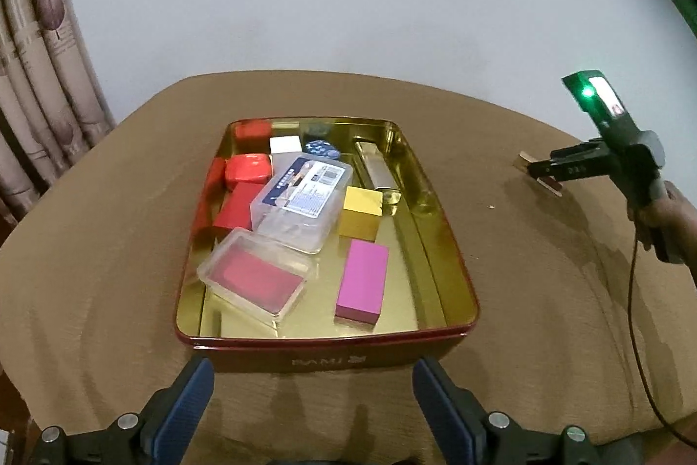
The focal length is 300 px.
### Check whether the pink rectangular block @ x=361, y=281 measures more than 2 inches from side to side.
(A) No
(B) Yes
A

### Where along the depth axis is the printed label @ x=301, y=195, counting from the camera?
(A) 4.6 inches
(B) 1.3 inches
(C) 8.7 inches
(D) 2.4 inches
C

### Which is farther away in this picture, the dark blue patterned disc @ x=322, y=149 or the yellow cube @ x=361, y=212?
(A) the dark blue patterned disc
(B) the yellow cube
A

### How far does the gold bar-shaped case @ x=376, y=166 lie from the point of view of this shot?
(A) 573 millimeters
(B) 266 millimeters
B

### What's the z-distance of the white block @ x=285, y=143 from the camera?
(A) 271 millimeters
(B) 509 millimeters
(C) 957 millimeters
A

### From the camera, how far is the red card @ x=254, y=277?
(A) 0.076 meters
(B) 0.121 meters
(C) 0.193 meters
C

